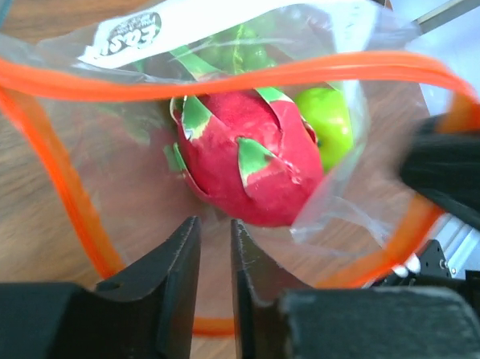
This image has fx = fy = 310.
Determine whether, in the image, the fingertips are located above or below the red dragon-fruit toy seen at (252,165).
below

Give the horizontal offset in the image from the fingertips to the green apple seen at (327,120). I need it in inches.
3.4 inches to the right

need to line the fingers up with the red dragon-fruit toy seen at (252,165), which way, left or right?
right

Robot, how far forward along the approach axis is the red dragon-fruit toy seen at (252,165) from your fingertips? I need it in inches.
around 1.9 inches

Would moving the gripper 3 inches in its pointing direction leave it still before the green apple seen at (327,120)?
yes

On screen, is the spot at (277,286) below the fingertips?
yes

